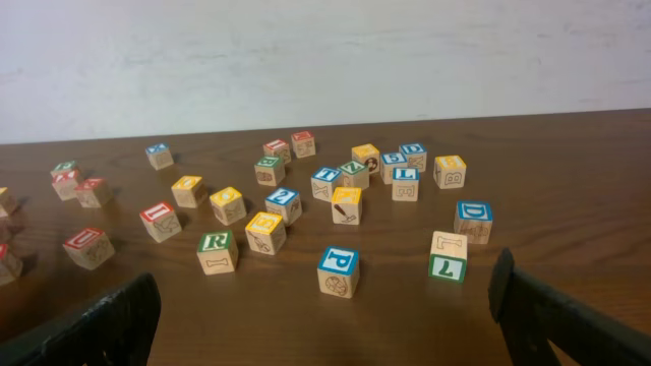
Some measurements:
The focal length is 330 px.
How far left/right must the TCP travel to sit in line with the yellow-faced cube near (449, 164)? (Unit: centimetres) -> right 15.3
My fingers vs the green-faced cube near (218, 245): how far apart, left to right? (Unit: centimetres) -> left 10.1
What's the along-axis gap between the gripper tips and the yellow-faced cube near (449, 164)? (Unit: centimetres) Just the number. -> 30.6
How far is it, along the gripper's heading, from the fingertips to the green-faced cube near (218, 245)? (Unit: centimetres) Just the number. -> 19.0
